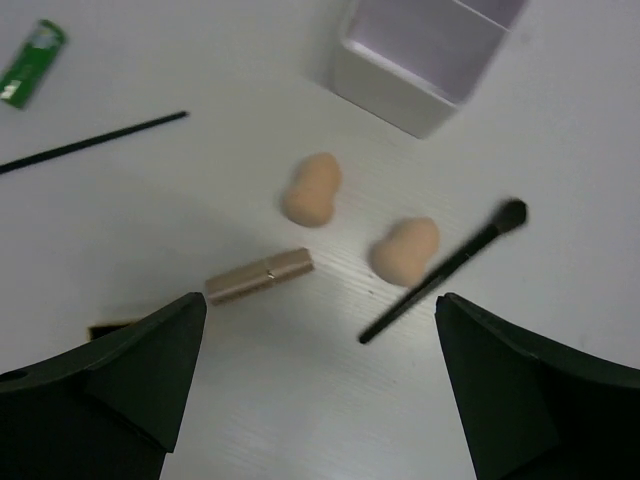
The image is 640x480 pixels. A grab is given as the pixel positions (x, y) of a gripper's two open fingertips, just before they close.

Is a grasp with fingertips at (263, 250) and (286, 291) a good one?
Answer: Yes

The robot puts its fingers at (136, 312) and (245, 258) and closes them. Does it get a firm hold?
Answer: No

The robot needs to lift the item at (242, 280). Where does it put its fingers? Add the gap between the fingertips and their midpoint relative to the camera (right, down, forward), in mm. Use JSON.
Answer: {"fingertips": [[251, 249], [271, 301]], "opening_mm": 43, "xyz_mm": [-50, 23, 301]}

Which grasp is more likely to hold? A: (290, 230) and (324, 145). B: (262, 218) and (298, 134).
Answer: A

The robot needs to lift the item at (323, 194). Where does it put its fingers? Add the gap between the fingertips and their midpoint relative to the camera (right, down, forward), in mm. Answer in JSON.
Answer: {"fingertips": [[276, 180], [349, 199]], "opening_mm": 58, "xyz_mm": [-11, -42, 304]}

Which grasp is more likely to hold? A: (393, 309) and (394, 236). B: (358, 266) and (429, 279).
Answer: B

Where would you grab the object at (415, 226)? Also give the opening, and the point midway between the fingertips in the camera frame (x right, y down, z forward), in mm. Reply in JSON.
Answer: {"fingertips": [[371, 228], [436, 268]], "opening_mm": 61, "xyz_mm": [60, 3, 308]}

